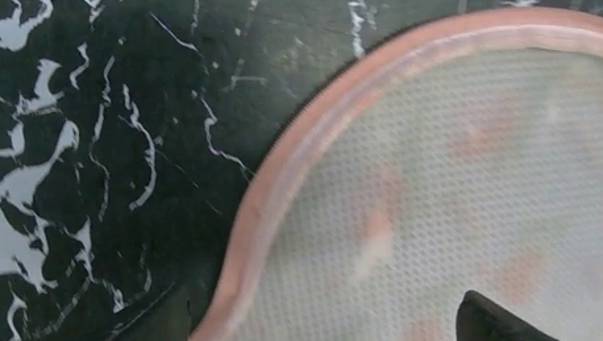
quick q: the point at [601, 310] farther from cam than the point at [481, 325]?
Yes.
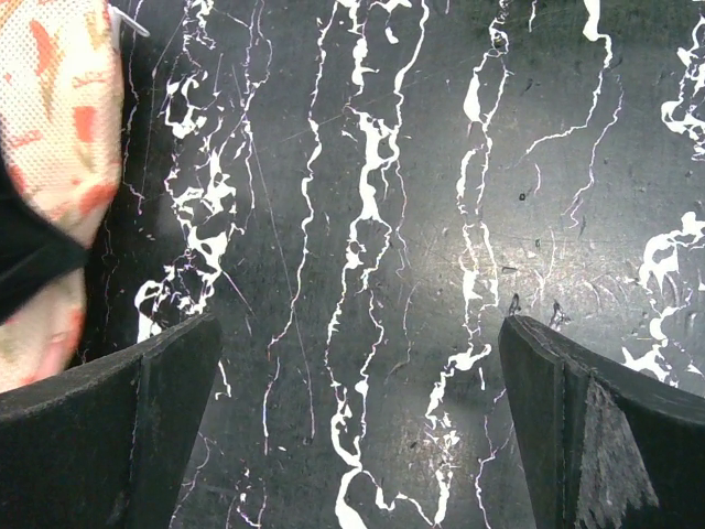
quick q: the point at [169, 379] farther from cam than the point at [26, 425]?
Yes.
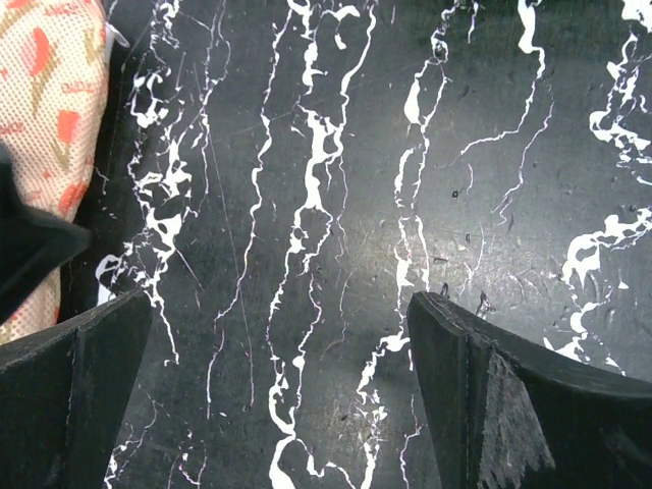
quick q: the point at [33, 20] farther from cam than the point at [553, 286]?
Yes.
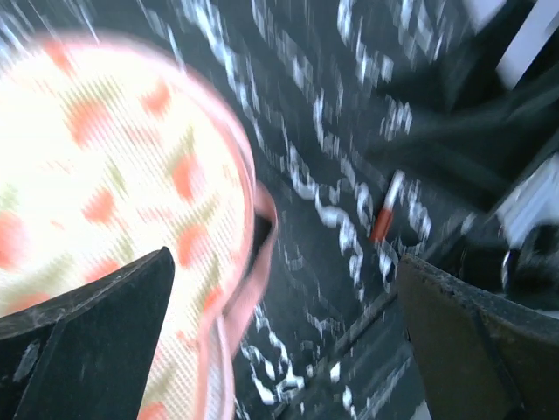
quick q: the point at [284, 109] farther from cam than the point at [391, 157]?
Yes.
